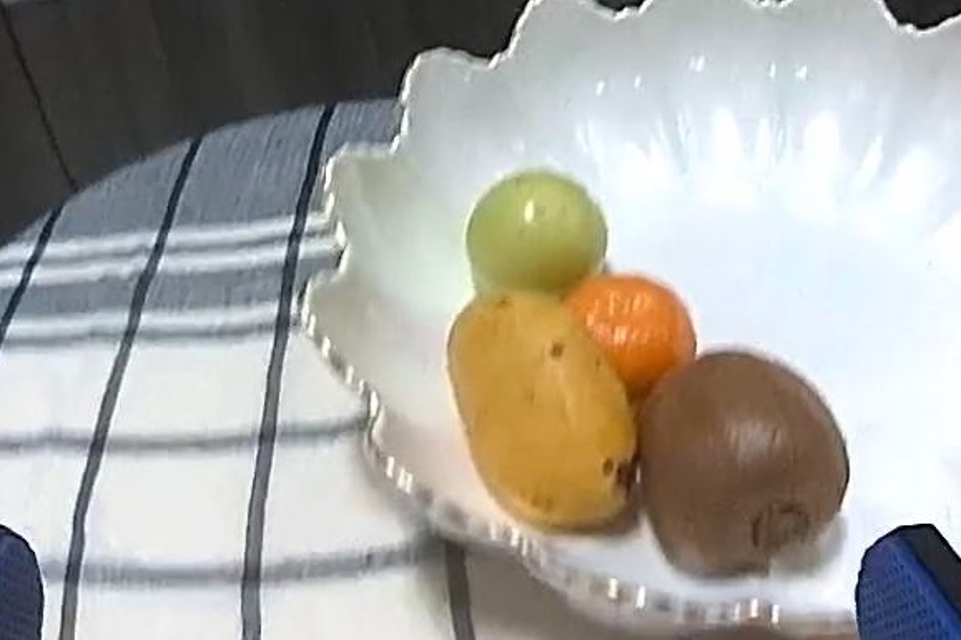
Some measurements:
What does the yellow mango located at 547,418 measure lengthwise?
About 68 millimeters.

